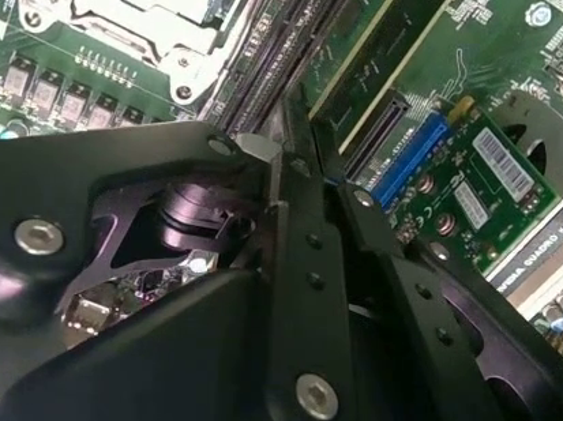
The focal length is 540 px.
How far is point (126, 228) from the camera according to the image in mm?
103

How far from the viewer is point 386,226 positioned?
0.126 meters

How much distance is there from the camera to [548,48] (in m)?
0.186

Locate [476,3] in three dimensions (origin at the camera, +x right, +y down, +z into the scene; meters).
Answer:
(0.065, -0.069, 0.176)

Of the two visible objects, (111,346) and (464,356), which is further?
(464,356)

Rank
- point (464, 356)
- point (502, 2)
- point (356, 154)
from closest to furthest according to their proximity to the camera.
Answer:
point (464, 356), point (502, 2), point (356, 154)

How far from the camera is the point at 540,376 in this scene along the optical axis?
0.101m

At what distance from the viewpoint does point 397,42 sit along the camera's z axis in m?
0.161

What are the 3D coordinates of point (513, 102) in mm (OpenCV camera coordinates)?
(73, -34, 169)

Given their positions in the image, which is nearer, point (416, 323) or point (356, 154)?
point (416, 323)

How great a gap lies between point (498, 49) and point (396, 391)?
0.471 feet

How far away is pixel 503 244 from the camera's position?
0.480 feet

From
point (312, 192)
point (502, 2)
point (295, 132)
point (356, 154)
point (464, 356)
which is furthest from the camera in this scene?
point (356, 154)

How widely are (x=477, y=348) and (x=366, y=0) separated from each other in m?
0.106

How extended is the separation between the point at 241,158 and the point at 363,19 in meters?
0.070

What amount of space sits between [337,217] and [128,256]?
1.91 inches

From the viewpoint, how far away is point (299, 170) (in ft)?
0.429

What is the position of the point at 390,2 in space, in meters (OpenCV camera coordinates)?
(0.032, -0.061, 0.154)

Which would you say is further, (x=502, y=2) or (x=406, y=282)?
(x=502, y=2)

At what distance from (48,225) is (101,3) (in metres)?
0.117

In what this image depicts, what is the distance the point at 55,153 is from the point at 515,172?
4.77 inches

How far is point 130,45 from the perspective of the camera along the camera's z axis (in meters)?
0.176

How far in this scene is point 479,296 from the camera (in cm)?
11.6
